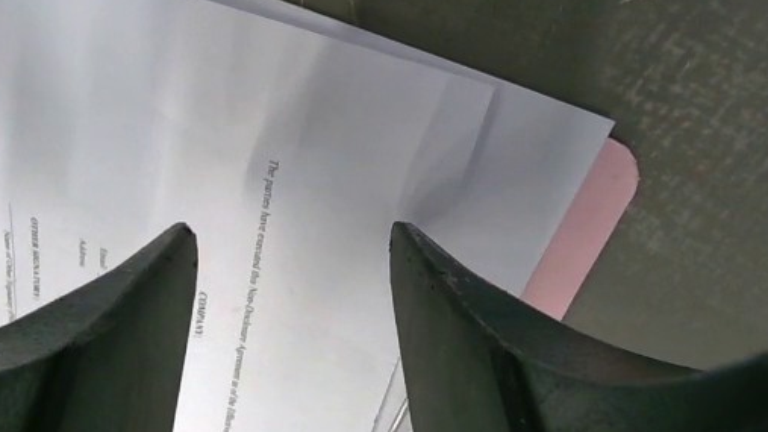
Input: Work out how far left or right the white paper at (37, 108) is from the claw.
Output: Left: 0.084 metres.
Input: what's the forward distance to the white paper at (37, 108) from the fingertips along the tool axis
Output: 0.054 metres.
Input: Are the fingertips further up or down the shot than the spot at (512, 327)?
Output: Up.
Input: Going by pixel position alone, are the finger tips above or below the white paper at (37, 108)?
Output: Below.
